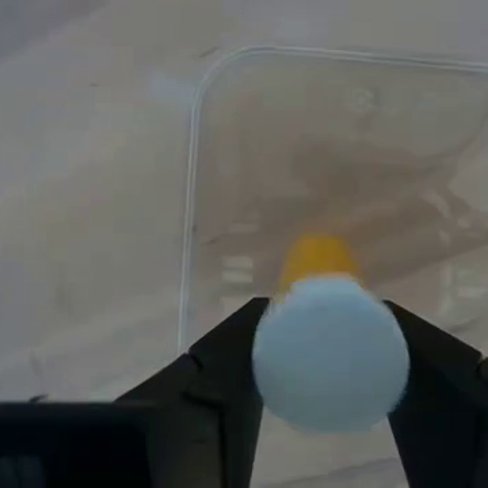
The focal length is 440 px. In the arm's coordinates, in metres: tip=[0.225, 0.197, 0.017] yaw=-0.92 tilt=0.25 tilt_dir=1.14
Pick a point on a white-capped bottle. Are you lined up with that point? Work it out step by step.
White-capped bottle: pixel (330, 350)
Going straight down, the gripper lands at: (328, 325)
Error right in the image: about 0.001 m
Error up in the image: about 0.007 m, after correcting for the viewing angle (in raw pixels, the point is below the landing spot)
Image right, in the arm's axes = (cos(yaw), sin(yaw)) = (cos(-0.92), sin(-0.92)) = (0.606, -0.796)
Image up, in the arm's axes = (-sin(yaw), cos(yaw)) = (0.796, 0.606)
Move = error right * image right + error up * image up = 0.001 * (0.606, -0.796) + 0.007 * (0.796, 0.606) = (0.006, 0.003) m
Goal = tip + move = (0.225, 0.197) + (0.006, 0.003) = (0.231, 0.200) m
Distance to move = sqrt(0.006^2 + 0.003^2) = 0.007 m
Lined up (within 0.02 m)? 0.007 < 0.02, so yes
